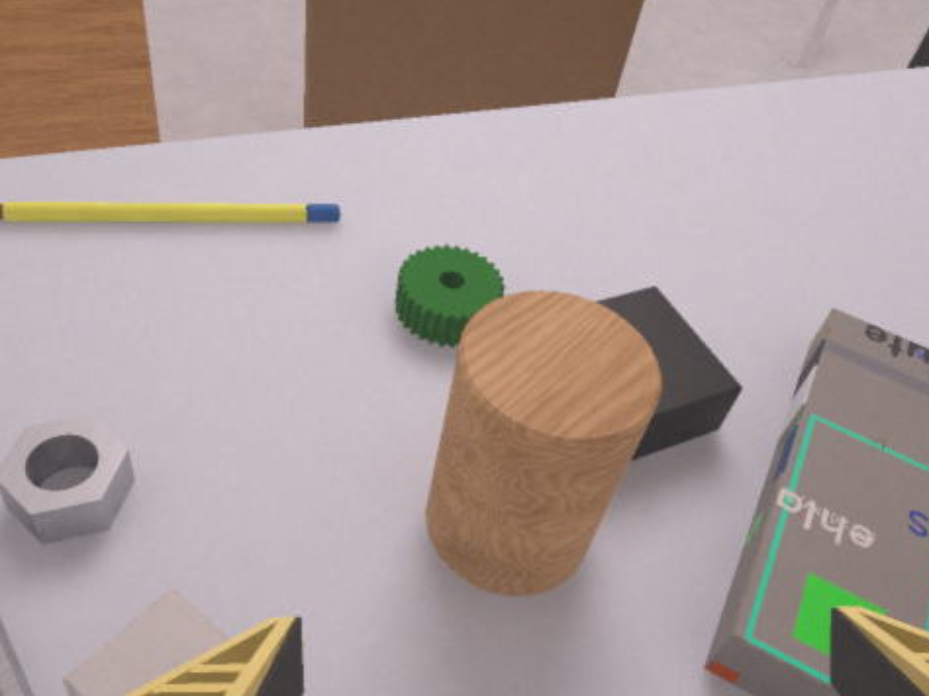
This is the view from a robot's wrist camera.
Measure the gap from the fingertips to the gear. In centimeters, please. 22.8 cm
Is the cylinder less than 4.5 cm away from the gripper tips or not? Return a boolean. false
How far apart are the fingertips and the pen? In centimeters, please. 29.3 cm
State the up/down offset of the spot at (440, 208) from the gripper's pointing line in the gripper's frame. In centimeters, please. up 7.4 cm
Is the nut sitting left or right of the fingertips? left
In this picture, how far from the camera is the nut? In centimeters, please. 27.1 cm
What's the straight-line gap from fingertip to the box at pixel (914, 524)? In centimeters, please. 21.3 cm
